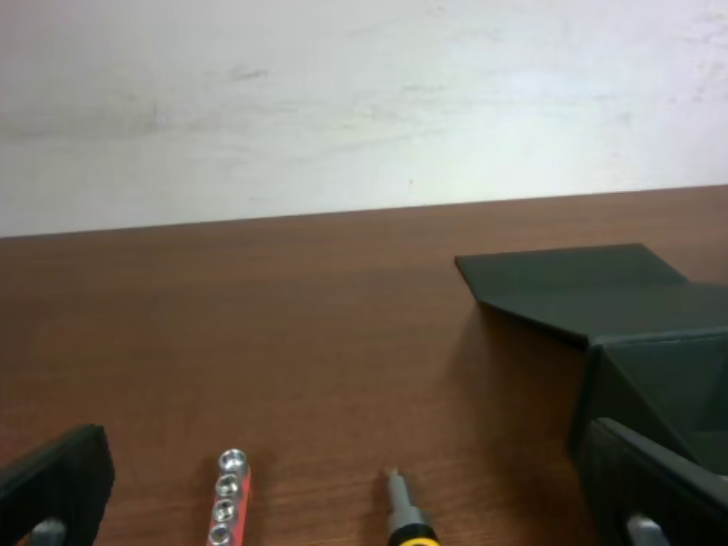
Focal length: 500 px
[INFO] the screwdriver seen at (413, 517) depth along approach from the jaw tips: 0.09 metres
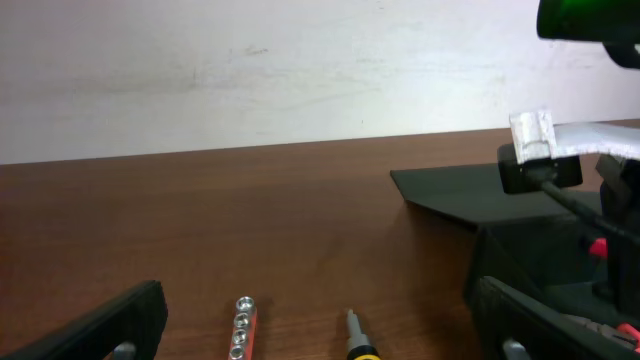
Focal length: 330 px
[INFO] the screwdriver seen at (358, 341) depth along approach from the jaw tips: 0.09 metres
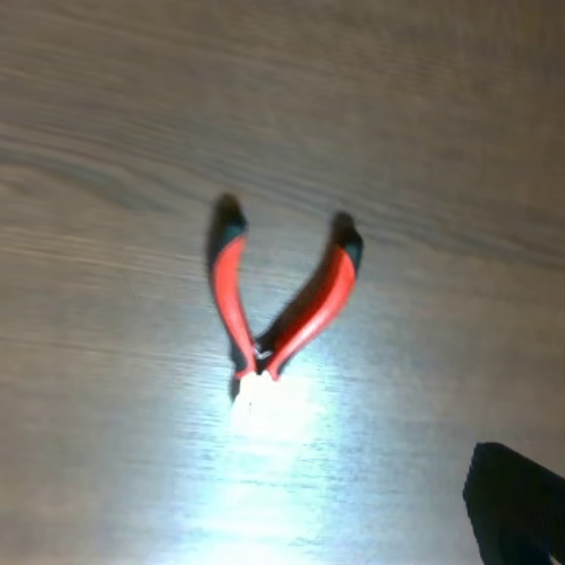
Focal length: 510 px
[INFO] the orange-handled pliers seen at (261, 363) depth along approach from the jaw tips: 0.14 metres
